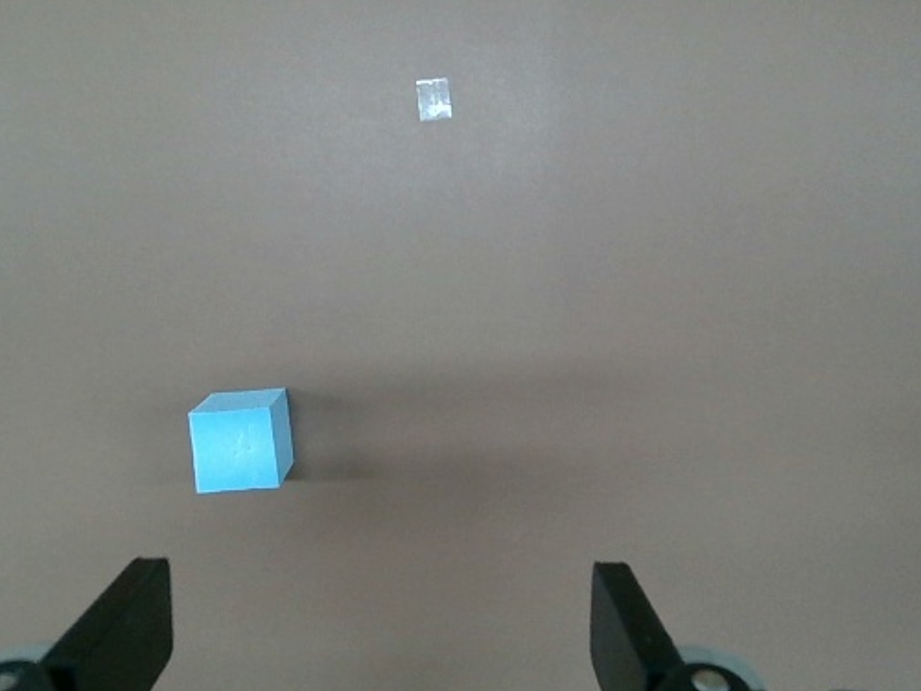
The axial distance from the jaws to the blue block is 359 millimetres.
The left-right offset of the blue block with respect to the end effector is 129 millimetres left.
